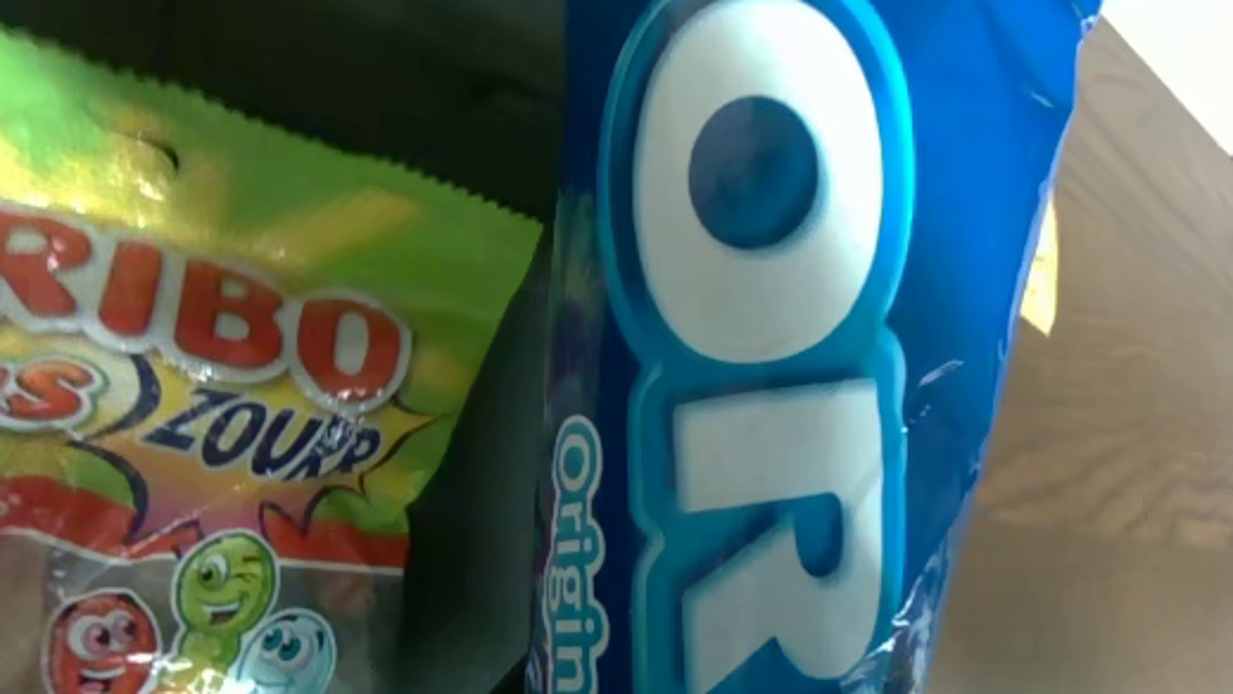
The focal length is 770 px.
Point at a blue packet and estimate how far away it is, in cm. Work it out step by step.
Location: (813, 136)
Opposite edges: (546, 405), (987, 432)
Size in pixels = √((987 − 546)² + (432 − 405)²) = 442 px
Physical size ≈ 3.9 cm
Distance = focal length × physical size ÷ size in pixels = 770 × 3.9 ÷ 442 = 6.8 cm
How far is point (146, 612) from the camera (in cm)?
12.7
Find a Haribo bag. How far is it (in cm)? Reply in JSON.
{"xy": [217, 295], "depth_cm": 13.1}
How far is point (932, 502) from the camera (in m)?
0.066
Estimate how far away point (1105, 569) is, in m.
0.415
